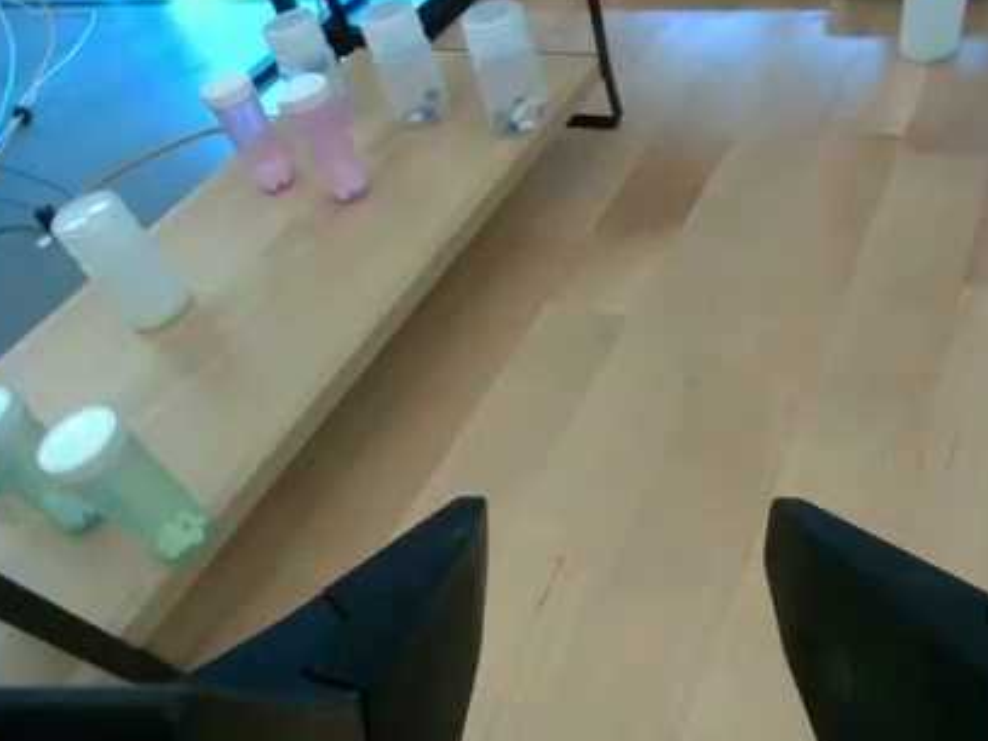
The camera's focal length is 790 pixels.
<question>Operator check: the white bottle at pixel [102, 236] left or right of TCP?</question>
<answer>left</answer>
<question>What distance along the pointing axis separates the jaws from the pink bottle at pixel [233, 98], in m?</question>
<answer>0.335</answer>
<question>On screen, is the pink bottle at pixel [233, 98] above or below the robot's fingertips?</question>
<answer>above</answer>
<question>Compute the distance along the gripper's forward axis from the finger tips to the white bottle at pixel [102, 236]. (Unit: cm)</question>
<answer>26.3</answer>
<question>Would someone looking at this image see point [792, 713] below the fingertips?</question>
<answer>yes</answer>
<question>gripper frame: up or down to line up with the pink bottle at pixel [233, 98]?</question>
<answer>up</answer>
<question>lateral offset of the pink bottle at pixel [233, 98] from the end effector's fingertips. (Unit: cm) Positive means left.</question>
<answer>17.7</answer>
